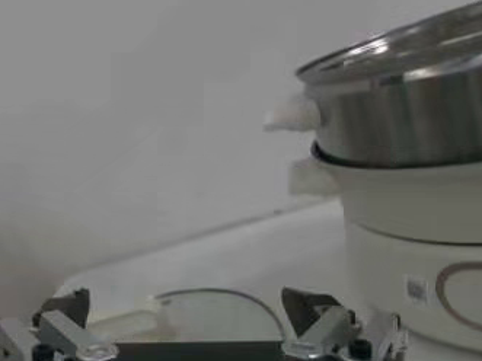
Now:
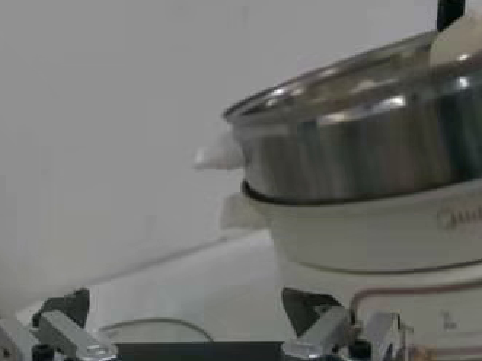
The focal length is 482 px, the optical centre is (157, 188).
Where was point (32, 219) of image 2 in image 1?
[82, 183]
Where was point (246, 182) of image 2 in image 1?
[317, 145]
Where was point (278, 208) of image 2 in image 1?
[356, 173]
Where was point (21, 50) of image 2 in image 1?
[73, 9]
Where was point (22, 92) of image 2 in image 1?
[74, 53]
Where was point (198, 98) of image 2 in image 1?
[257, 60]
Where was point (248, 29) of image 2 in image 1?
out of view
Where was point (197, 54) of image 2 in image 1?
[257, 13]
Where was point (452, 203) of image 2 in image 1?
out of view
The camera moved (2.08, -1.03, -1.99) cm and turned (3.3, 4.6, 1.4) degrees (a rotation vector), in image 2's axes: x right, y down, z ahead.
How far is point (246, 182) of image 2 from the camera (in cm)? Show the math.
In image 1: (317, 145)
Lens distortion: small
Without the rotation = (317, 145) rotated by (-3.3, -4.6, -1.4) degrees = (274, 170)
Shift in x = 274 − 246 = 28 px
Pixels from centre = 274 − 157 = 117 px
Depth = (focal length × move right − pixels from centre × move ahead) ÷ shift = (482 × 2.08 − 117 × (-1.99)) ÷ 28 = (1002.56 − (-232.83)) ÷ 28 = 1235.39 ÷ 28 = 44.1 cm
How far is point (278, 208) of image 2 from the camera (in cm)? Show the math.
In image 1: (356, 173)
Lens distortion: small
Without the rotation = (356, 173) rotated by (-3.3, -4.6, -1.4) degrees = (312, 197)
Shift in x = 312 − 278 = 34 px
Pixels from centre = 312 − 157 = 155 px
Depth = (focal length × move right − pixels from centre × move ahead) ÷ shift = (482 × 2.08 − 155 × (-1.99)) ÷ 34 = (1002.56 − (-308.45)) ÷ 34 = 1311.01 ÷ 34 = 38.6 cm
